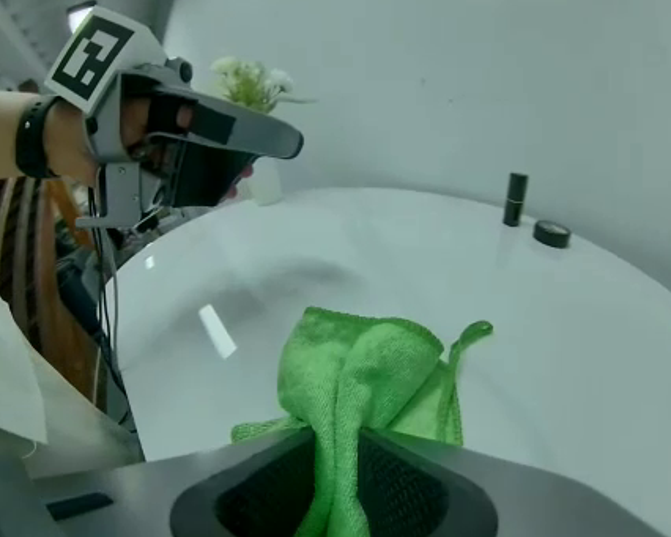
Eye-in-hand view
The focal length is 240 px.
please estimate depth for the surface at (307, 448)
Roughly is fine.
Around 8 centimeters.
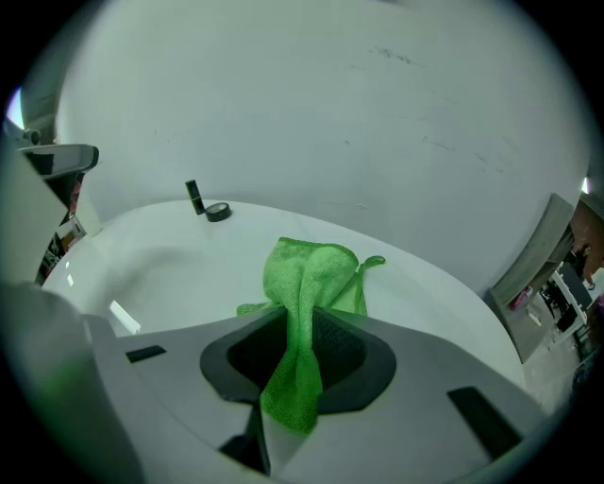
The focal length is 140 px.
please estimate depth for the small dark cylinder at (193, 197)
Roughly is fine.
Around 24 centimeters.
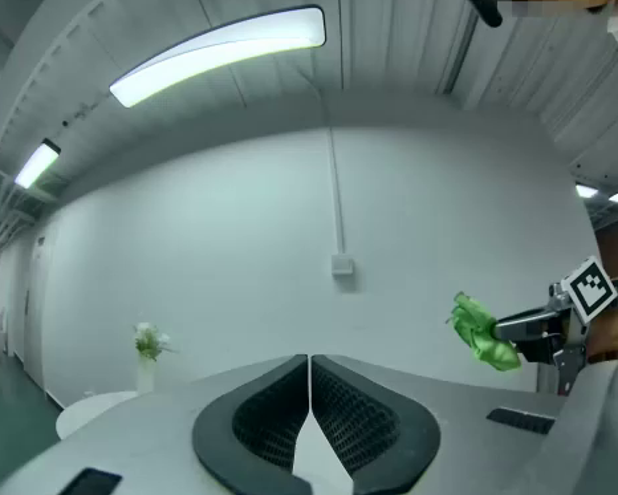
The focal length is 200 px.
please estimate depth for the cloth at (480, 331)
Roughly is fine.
Around 24 centimeters.
